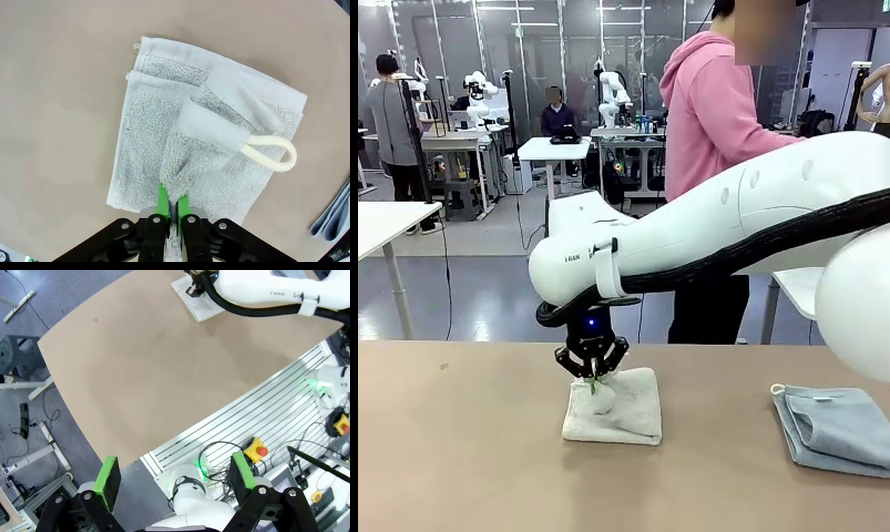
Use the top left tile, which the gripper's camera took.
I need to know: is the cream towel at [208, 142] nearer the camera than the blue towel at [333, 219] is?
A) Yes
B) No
A)
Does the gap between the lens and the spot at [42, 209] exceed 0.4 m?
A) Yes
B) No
B)
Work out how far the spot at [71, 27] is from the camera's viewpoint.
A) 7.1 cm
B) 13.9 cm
B)
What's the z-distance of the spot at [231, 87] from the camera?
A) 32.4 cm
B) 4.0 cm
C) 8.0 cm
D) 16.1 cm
D)
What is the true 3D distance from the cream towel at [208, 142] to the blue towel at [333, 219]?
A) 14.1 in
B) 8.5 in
A)
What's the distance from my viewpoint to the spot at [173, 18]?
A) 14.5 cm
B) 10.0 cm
A)
